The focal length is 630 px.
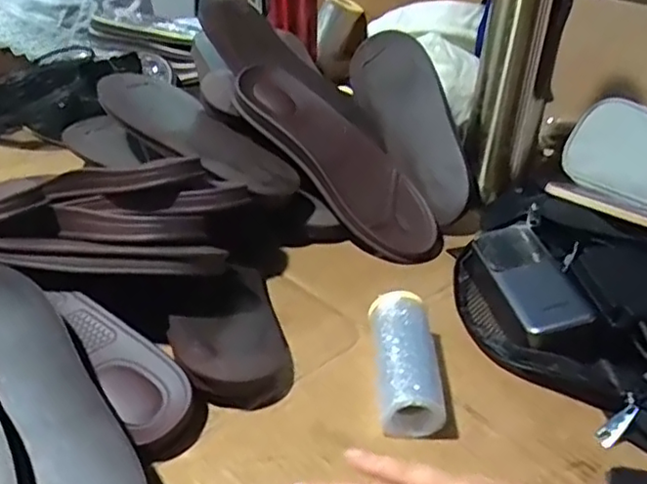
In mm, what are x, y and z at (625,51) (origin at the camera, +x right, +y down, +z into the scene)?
(363, -230, 757)

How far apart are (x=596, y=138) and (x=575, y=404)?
1.152 feet

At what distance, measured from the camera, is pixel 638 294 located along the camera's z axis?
0.473m

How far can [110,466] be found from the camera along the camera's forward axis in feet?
1.164

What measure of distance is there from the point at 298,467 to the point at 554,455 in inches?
6.87

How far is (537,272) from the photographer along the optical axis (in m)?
0.506

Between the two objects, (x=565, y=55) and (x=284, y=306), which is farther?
(x=565, y=55)

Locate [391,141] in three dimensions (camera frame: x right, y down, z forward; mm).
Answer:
(75, -111, 695)

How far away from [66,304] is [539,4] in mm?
511

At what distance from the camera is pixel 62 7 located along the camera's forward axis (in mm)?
1041

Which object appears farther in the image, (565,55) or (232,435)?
(565,55)

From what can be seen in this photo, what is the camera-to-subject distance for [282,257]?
0.612 meters

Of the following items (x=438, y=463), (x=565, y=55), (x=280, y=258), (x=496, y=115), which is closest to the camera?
(x=438, y=463)

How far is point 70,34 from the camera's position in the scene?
1059mm

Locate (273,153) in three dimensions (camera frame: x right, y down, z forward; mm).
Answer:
(-51, -90, 637)

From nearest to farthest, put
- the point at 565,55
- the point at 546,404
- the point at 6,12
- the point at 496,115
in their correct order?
the point at 546,404 < the point at 496,115 < the point at 565,55 < the point at 6,12

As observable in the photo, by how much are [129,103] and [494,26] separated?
0.387m

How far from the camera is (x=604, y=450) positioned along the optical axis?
433 mm

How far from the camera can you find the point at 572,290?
1.580ft

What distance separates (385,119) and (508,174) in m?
0.153

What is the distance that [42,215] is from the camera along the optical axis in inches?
19.66

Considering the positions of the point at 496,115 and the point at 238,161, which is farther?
the point at 496,115

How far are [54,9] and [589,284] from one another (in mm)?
946
